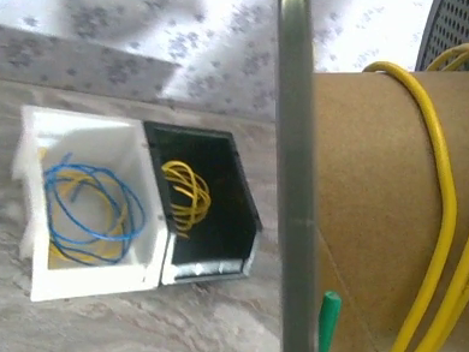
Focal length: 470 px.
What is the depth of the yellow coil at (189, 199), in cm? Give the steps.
Actual size ≈ 8.0 cm
Edge pixels: (180, 161), (196, 224)
Size in pixels = √((196 − 180)² + (224 − 161)²) = 65 px
Distance = focal length × actual size / size in pixels = 470 × 8.0 / 65 = 57.8 cm
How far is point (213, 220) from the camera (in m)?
0.614
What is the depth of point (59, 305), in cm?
46.0
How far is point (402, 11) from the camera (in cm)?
67.9
